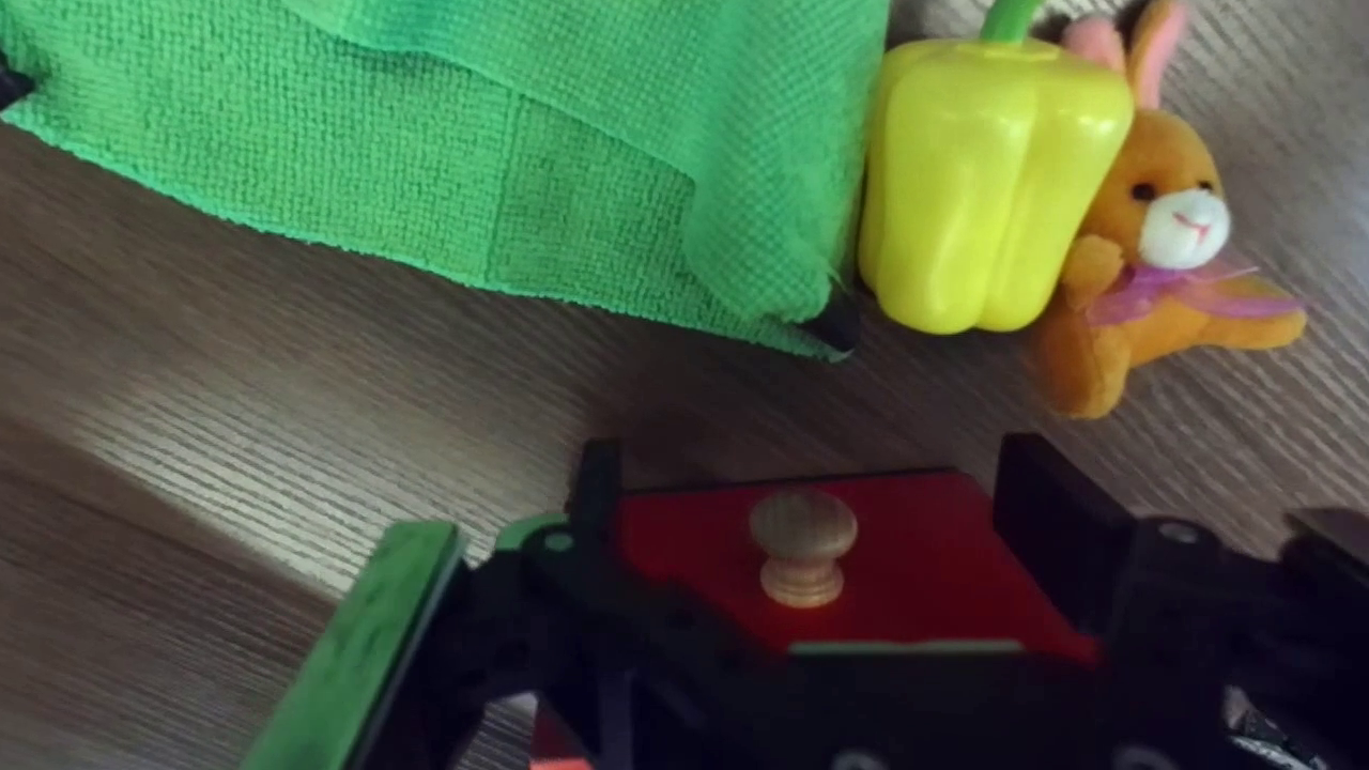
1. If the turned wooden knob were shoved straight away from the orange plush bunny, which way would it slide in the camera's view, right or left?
left
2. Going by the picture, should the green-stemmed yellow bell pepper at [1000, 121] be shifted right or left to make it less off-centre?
left
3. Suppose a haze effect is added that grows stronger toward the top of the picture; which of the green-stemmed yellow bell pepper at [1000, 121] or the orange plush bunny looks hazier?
the green-stemmed yellow bell pepper
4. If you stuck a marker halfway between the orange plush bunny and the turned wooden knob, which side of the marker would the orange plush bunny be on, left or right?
right
